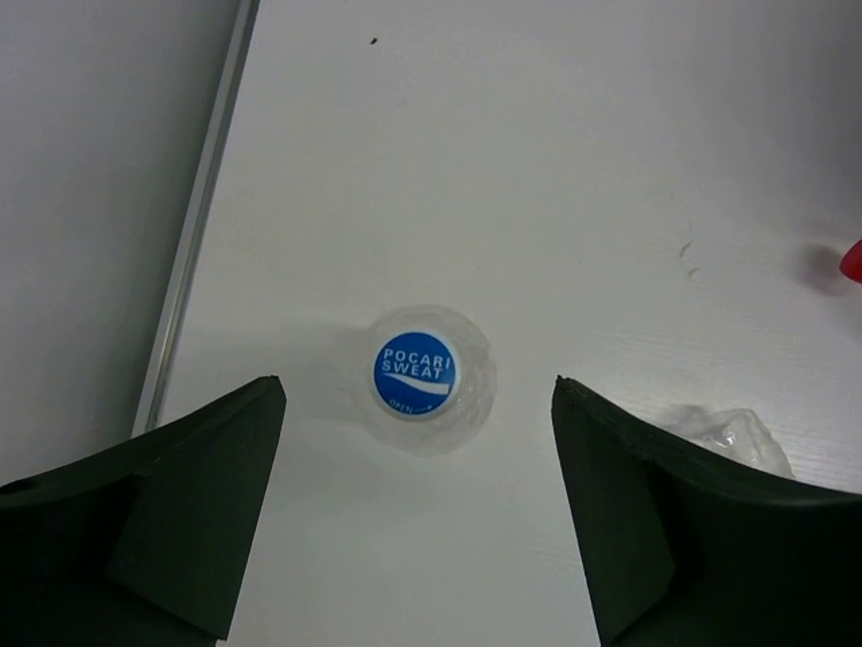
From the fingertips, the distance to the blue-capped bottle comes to 5 mm.
